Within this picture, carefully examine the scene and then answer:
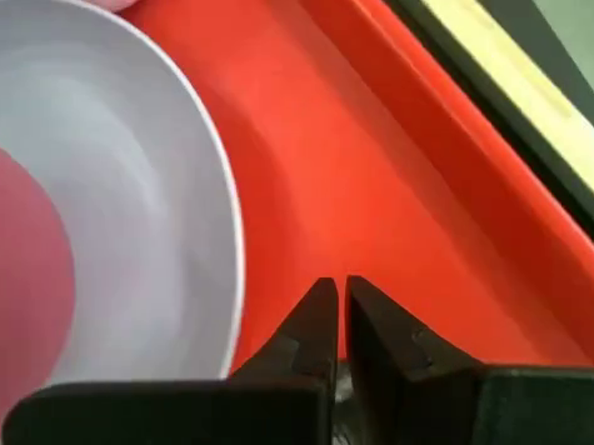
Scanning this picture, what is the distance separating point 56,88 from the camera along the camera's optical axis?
214 mm

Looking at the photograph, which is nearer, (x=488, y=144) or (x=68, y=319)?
(x=488, y=144)

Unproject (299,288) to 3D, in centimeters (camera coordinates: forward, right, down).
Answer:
(17.9, 0.1, 2.9)

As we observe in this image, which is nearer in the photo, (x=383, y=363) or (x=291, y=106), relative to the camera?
(x=383, y=363)

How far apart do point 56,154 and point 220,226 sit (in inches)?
4.63

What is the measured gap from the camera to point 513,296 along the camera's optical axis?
0.524 ft

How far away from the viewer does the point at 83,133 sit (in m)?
0.210

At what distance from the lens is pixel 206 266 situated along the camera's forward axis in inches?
6.84

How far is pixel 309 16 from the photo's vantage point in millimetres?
189

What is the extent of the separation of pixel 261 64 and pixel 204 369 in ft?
0.460

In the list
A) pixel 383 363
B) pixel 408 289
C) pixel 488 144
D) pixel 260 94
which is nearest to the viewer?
pixel 383 363

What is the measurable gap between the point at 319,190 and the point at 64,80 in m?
0.149

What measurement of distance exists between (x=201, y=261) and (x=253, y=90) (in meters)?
0.084

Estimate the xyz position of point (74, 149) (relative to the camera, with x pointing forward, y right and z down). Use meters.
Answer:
(0.210, -0.116, -0.038)

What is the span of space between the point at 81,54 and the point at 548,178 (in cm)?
21.3

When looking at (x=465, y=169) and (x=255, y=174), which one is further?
(x=255, y=174)

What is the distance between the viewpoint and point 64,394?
1.35 inches

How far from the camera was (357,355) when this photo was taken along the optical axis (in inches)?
3.29

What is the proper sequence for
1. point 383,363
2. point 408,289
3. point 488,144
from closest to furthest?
point 383,363 → point 488,144 → point 408,289

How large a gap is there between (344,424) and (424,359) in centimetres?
11.3

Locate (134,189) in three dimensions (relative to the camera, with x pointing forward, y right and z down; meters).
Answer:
(0.198, -0.080, -0.016)

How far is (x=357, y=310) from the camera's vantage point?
84 millimetres

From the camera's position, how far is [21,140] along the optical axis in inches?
8.62
